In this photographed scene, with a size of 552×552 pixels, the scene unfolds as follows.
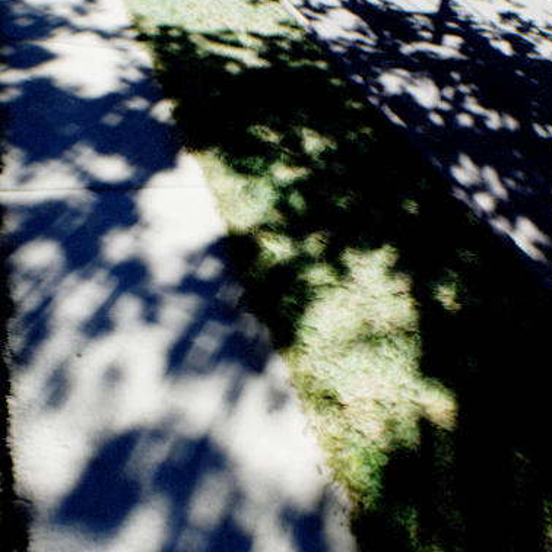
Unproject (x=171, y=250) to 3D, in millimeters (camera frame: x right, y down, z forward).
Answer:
(-549, -127, 2394)

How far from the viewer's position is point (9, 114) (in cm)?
276

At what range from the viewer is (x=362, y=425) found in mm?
2019

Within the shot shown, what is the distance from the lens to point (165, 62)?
3820 millimetres

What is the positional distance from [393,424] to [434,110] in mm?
3940

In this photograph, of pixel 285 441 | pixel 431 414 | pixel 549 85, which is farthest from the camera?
pixel 549 85

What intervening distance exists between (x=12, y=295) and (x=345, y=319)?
62.1 inches

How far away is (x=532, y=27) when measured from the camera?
897 cm

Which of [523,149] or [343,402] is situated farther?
[523,149]

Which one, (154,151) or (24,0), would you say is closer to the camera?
(154,151)

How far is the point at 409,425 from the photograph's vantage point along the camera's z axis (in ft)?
6.88

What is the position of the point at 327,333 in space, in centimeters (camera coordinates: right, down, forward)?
(25, 29, 232)

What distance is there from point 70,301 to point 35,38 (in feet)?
8.54

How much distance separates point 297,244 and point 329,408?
3.37ft

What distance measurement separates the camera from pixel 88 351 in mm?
1856

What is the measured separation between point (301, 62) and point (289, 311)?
10.5 ft

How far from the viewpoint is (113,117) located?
10.1 feet

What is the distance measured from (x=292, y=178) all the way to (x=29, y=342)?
1987 millimetres

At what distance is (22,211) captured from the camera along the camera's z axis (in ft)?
7.43

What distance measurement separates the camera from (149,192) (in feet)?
8.73

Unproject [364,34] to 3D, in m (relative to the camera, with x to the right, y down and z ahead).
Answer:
(1.08, -3.02, 6.14)

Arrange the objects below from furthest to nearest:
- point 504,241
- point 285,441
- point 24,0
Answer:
point 24,0 → point 504,241 → point 285,441
